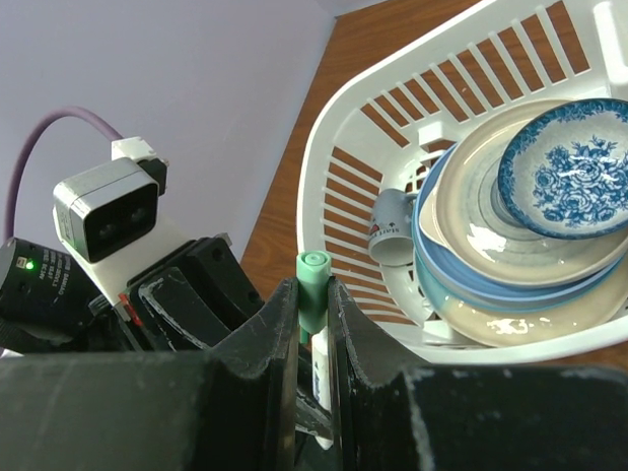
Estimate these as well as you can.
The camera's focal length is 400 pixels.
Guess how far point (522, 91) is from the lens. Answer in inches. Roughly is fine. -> From the viewpoint of this photo, point (522, 91) is 18 inches away.
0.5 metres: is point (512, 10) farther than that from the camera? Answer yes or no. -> No.
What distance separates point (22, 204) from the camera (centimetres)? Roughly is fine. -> Point (22, 204) lies at roughly 63 centimetres from the camera.
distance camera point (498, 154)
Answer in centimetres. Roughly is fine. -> Measured from the camera, point (498, 154) is 42 centimetres away.
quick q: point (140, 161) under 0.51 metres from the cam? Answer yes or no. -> Yes.
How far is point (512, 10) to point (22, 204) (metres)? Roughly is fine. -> Measured point to point, point (512, 10) and point (22, 204) are 0.72 metres apart.
